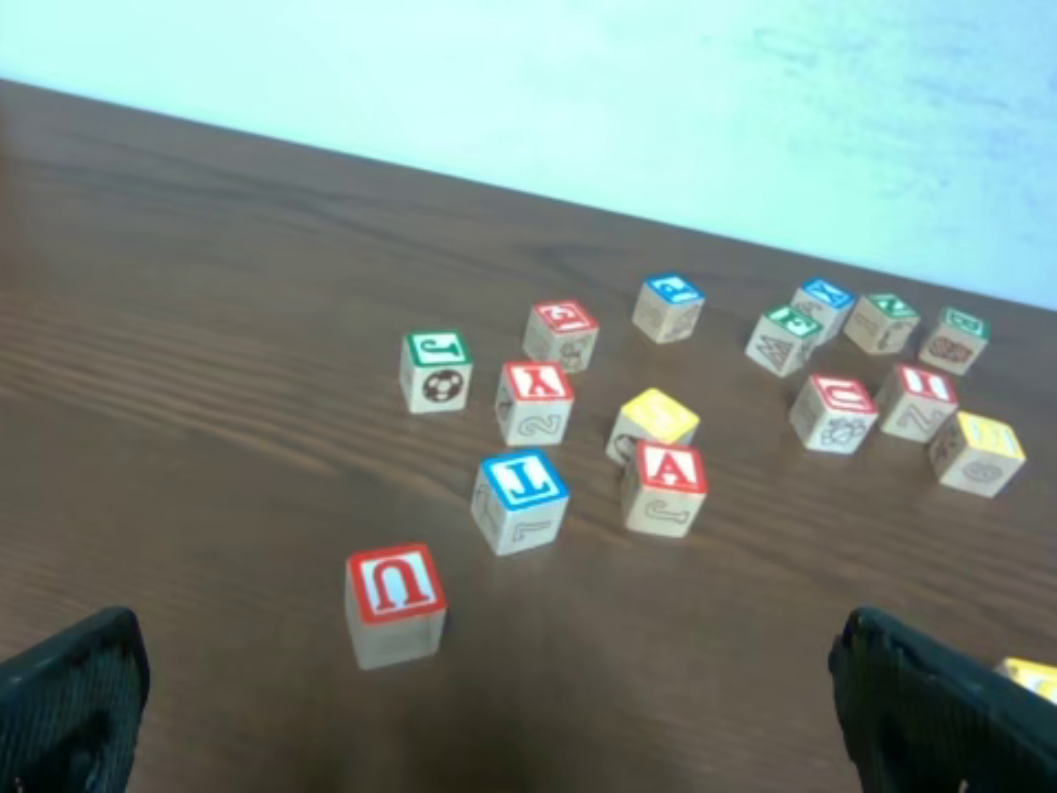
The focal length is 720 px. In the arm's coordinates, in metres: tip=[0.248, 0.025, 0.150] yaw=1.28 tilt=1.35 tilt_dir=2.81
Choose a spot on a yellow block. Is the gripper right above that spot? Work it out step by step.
Yellow block: at (663, 417)
Spot straight below the gripper: below the picture
Error right in the picture ≈ 0.110 m
Error up in the picture ≈ 0.216 m
Picture right, in the arm's axes = (cos(yaw), sin(yaw)) = (cos(1.28), sin(1.28)) = (0.287, 0.958)
Picture up, in the arm's axes = (-sin(yaw), cos(yaw)) = (-0.958, 0.287)
Move = error right × picture right + error up × picture up = 0.110 × (0.287, 0.958) + 0.216 × (-0.958, 0.287) = (-0.175, 0.167) m
Goal = tip + move = (0.248, 0.025) + (-0.175, 0.167) = (0.073, 0.192) m
Distance to move = √((-0.175)² + 0.167²) = 0.242 m
Lined up (within 0.02 m)? 0.242 ≥ 0.02, so no
